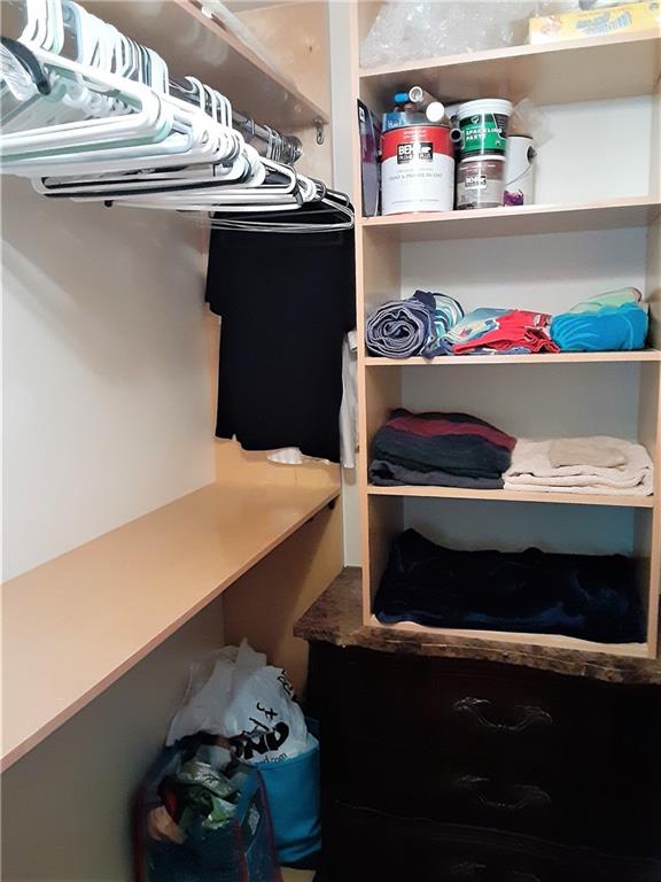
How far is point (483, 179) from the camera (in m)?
1.502
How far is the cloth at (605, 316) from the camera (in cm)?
154.0
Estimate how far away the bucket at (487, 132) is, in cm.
153.5
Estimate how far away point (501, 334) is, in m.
1.552
